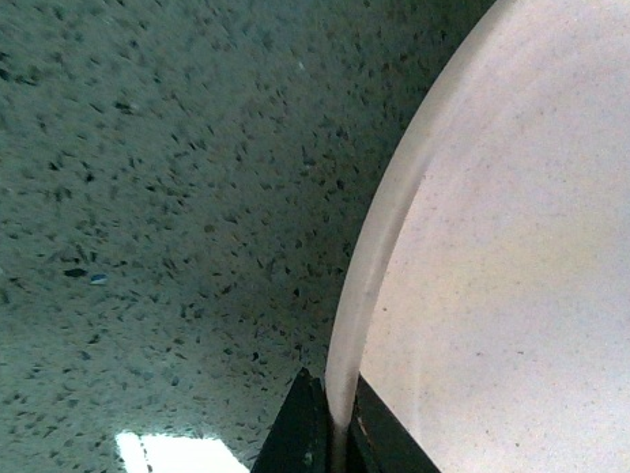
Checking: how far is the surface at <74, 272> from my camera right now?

11.1 cm

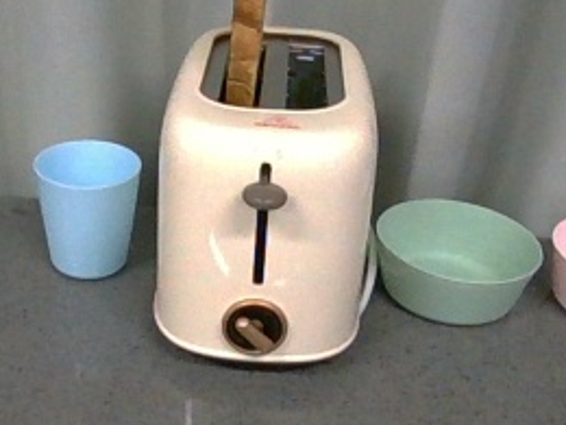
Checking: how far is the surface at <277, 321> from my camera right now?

51.6 cm

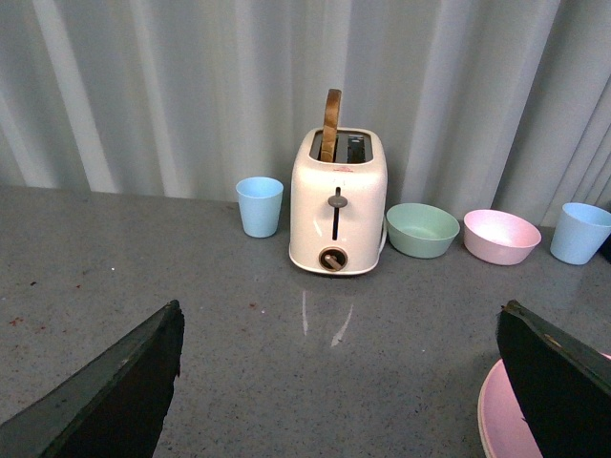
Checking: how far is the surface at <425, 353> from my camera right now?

44.2 cm

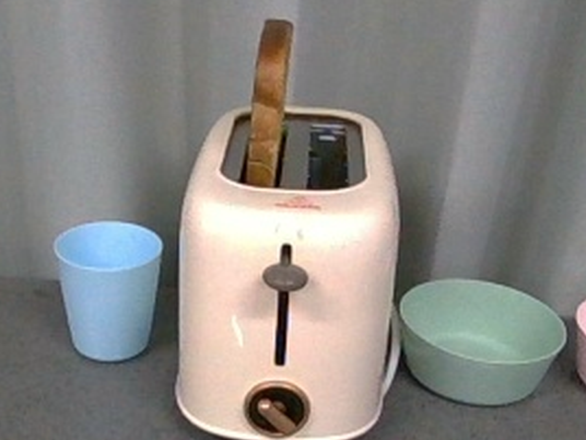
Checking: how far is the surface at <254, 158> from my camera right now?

54.3 cm

